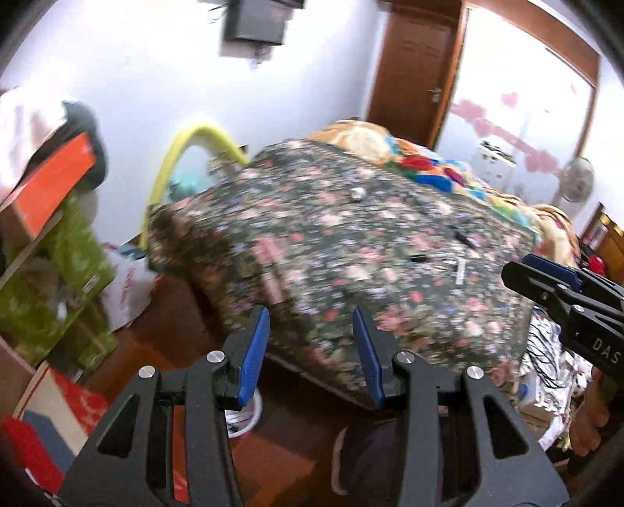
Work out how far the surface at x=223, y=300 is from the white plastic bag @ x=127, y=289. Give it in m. 0.548
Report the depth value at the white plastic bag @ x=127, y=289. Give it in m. 0.672
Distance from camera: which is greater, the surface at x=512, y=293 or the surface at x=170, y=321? surface at x=170, y=321
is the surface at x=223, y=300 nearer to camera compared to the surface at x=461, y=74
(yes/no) yes
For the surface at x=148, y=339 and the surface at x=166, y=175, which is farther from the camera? surface at x=166, y=175
